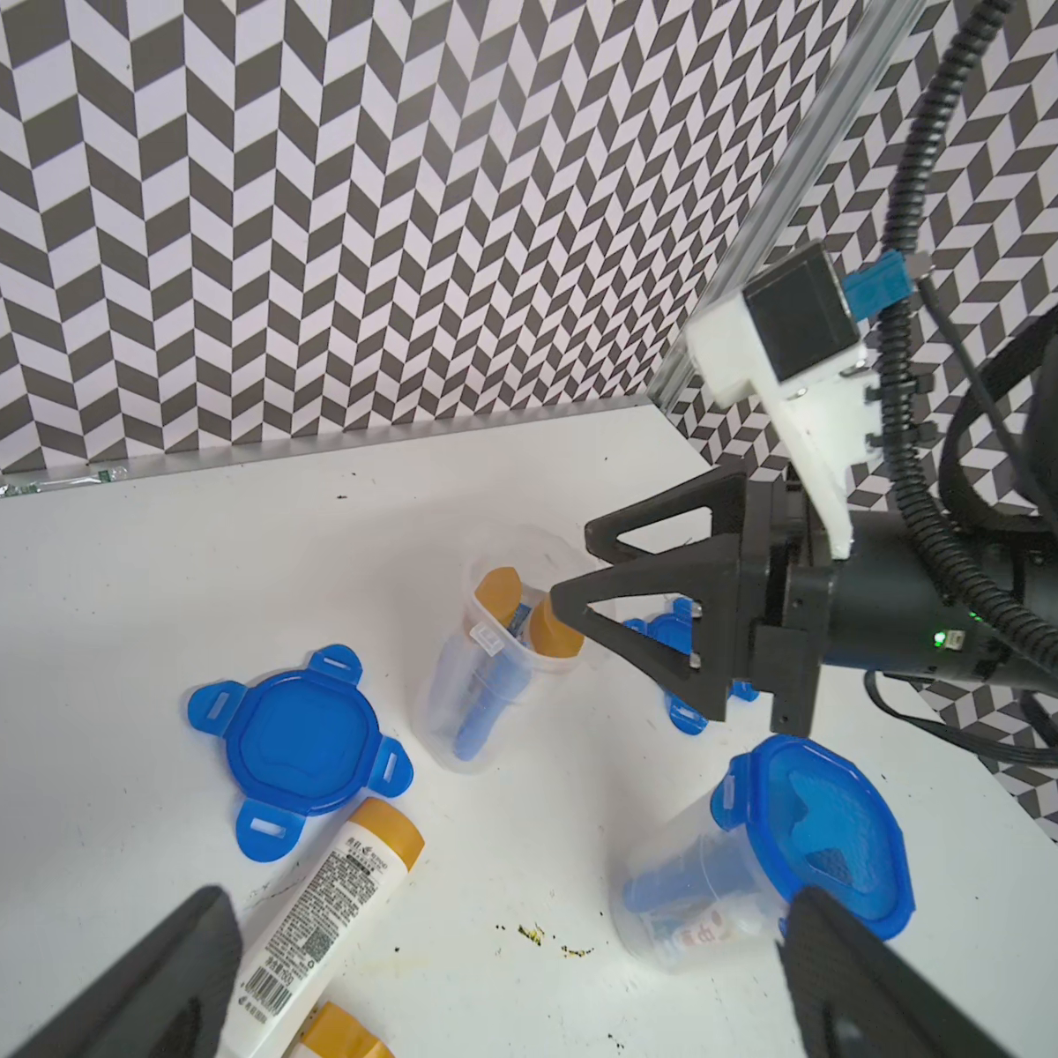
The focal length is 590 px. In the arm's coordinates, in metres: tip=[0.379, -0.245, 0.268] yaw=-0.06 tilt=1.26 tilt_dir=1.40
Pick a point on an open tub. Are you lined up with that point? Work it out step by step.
Open tub: at (437, 705)
Going straight down, the gripper lands: below the image
Gap right in the image ≈ 0.041 m
Gap up in the image ≈ 0.156 m
Image right, in the arm's axes = (cos(yaw), sin(yaw)) = (cos(-0.06), sin(-0.06)) = (0.998, -0.060)
Image up, in the arm's axes = (-sin(yaw), cos(yaw)) = (0.060, 0.998)
Move = gap right × image right + gap up × image up = 0.041 × (0.998, -0.060) + 0.156 × (0.060, 0.998) = (0.050, 0.153) m
Target = tip + move = (0.379, -0.245) + (0.050, 0.153) = (0.429, -0.092) m
Distance to move = √(0.050² + 0.153²) = 0.161 m
Lined up (within 0.02 m)? 0.161 ≥ 0.02, so no
